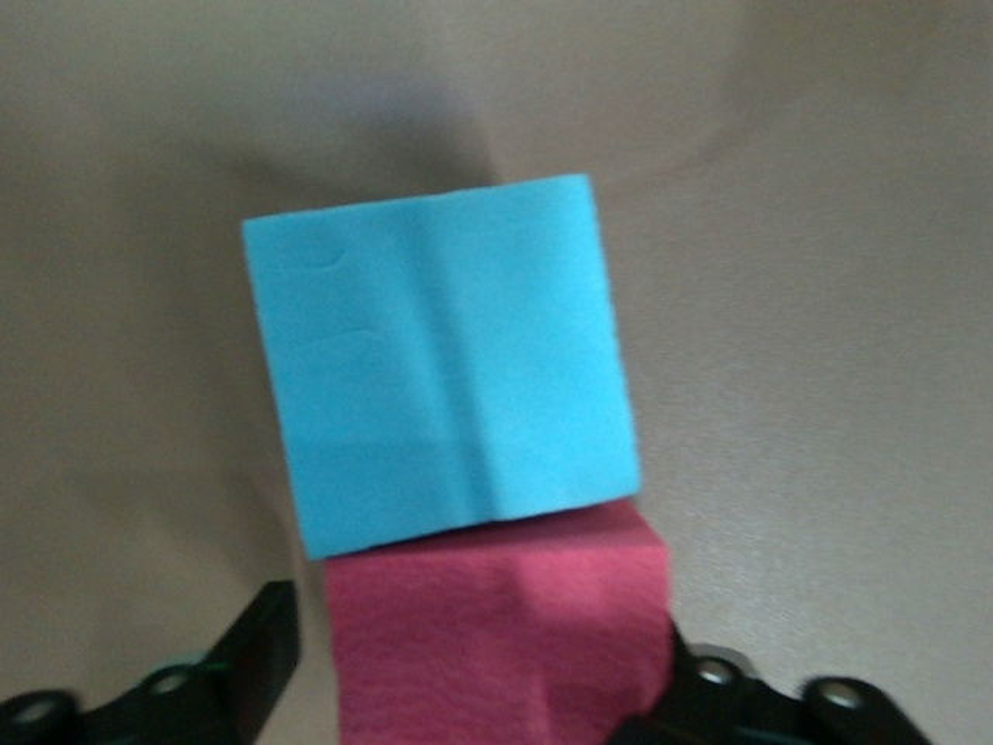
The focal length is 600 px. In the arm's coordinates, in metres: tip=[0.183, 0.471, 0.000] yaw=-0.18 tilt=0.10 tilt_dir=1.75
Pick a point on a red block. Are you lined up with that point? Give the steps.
Red block: at (522, 632)
Where the gripper would land: (460, 593)
Error right in the picture ≈ 0.016 m
Error up in the picture ≈ 0.016 m, ignoring height (the point only appears below the landing spot because of the viewpoint)
Picture right, in the arm's axes = (cos(yaw), sin(yaw)) = (cos(-0.18), sin(-0.18)) = (0.984, -0.179)
Picture up, in the arm's axes = (-sin(yaw), cos(yaw)) = (0.179, 0.984)
Move = error right × picture right + error up × picture up = 0.016 × (0.984, -0.179) + 0.016 × (0.179, 0.984) = (0.019, 0.013) m
Target = tip + move = (0.183, 0.471) + (0.019, 0.013) = (0.202, 0.484) m
Distance to move = √(0.019² + 0.013²) = 0.023 m
Lined up (within 0.02 m)? 0.023 ≥ 0.02, so no
